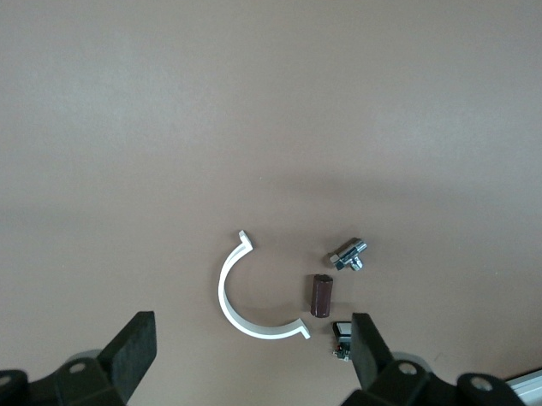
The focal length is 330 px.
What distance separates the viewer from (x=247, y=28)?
1.456ft

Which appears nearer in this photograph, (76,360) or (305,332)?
(76,360)

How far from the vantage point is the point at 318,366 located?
551 mm

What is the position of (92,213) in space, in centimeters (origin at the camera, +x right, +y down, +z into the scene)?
(-25.5, 1.5, 47.2)

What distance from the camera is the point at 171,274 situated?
499mm

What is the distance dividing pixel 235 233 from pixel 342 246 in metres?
0.165

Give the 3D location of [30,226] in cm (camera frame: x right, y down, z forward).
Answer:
(-34.1, 3.4, 46.9)

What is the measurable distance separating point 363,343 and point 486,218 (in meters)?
0.507

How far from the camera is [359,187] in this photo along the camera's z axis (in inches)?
19.65

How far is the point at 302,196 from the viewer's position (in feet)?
1.620

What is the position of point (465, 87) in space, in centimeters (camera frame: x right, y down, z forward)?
(28.7, -17.1, 48.4)

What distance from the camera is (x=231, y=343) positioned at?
1.736 feet

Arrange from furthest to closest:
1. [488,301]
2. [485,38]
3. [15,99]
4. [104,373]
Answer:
[488,301] → [485,38] → [15,99] → [104,373]

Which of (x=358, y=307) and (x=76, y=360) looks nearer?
(x=76, y=360)

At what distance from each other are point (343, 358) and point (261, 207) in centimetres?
28.4

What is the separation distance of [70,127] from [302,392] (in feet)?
1.793

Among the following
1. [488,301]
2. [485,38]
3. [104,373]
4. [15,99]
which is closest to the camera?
[104,373]

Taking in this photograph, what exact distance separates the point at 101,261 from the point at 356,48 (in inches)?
18.77

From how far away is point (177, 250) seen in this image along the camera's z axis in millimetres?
493

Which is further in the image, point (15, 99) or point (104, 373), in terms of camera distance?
point (15, 99)

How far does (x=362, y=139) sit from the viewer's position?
0.486 meters

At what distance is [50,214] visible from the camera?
0.468 meters

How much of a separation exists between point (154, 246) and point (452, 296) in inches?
19.25
